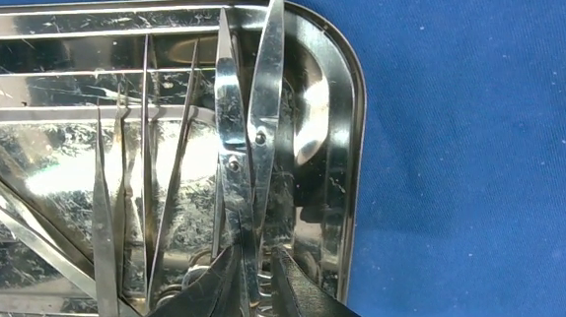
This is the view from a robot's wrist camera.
In the photo, the tray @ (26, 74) is found to the left of the gripper.
Seen from the camera, the tray lies at a depth of 5.4 in.
